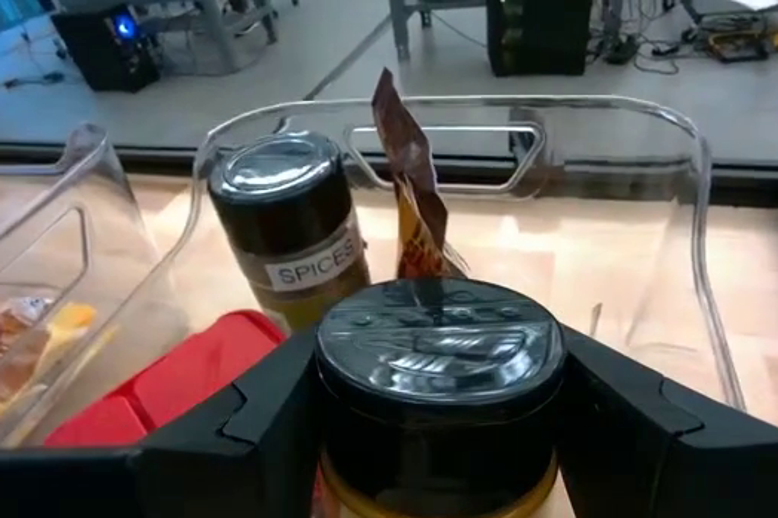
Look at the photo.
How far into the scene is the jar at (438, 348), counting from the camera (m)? 0.082 meters
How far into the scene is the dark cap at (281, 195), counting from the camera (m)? 0.144 meters
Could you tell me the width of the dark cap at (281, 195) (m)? 0.041 meters
